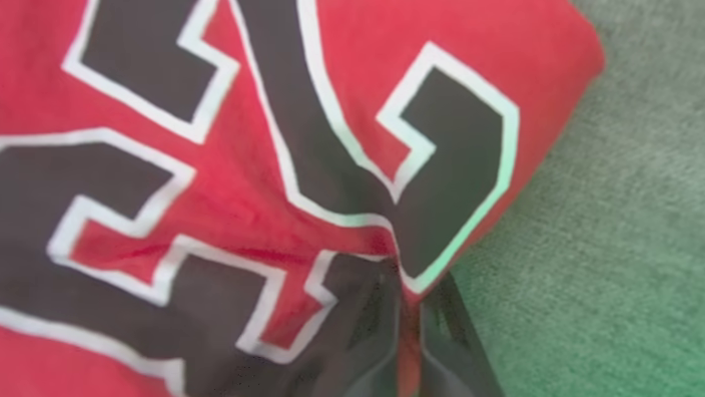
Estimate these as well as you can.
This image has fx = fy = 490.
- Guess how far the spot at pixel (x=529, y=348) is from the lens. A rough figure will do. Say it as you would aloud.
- Eighty-seven millimetres
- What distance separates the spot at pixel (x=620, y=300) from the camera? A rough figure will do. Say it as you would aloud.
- Eighty millimetres
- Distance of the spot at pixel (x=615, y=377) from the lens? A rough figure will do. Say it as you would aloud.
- Eighty-one millimetres
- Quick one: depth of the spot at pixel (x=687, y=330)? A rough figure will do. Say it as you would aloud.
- Seventy-six millimetres
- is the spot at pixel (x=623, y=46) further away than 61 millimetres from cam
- Yep
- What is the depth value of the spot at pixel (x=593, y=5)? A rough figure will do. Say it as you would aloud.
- Eighty-three millimetres
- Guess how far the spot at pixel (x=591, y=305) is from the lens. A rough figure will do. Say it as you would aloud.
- Eighty-two millimetres
